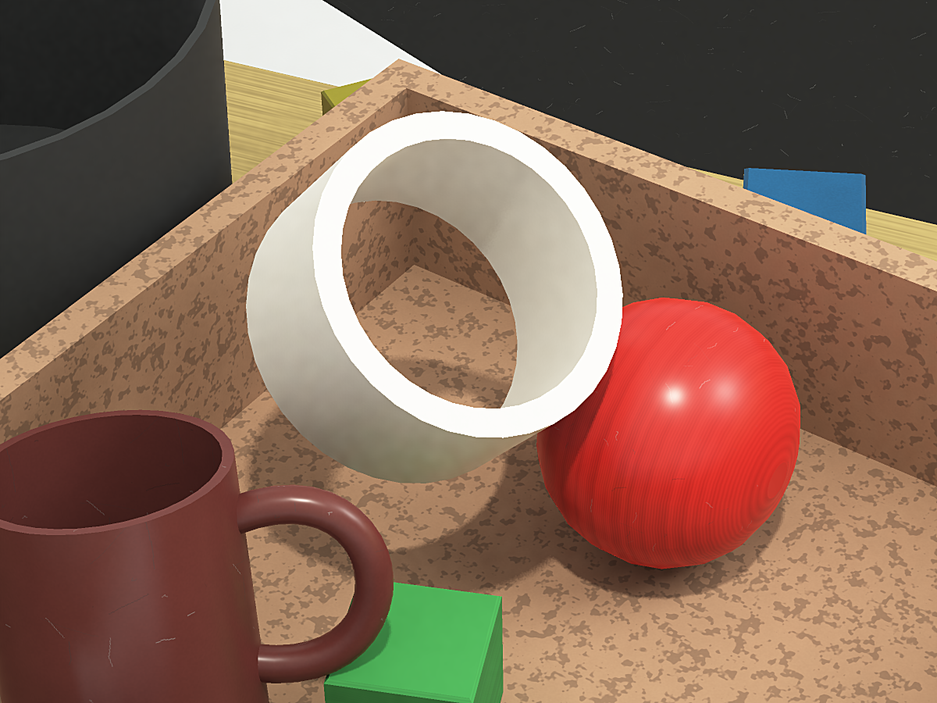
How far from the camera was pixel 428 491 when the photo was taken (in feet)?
2.420

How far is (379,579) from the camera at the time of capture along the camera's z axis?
2.007 ft

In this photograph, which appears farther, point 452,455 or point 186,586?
point 452,455

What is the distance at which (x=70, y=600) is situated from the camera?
1.908 feet

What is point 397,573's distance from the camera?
710 mm

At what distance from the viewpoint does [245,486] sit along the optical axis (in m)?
0.741

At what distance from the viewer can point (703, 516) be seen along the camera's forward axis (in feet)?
2.188

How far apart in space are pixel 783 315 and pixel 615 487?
0.101 m

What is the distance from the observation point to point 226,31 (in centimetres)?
95.1

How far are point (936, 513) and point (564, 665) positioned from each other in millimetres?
129

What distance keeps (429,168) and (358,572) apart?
0.406ft

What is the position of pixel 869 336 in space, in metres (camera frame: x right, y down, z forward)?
(0.119, -0.005, 0.718)

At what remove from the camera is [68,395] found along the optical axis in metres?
0.689

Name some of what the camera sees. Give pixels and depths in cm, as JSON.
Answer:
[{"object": "mug", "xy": [158, 569], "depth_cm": 58.3}]

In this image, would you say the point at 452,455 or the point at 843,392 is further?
the point at 843,392

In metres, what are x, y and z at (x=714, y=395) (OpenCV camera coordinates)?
(0.067, 0.012, 0.662)

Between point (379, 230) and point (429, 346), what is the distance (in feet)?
0.140

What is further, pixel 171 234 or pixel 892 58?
pixel 892 58
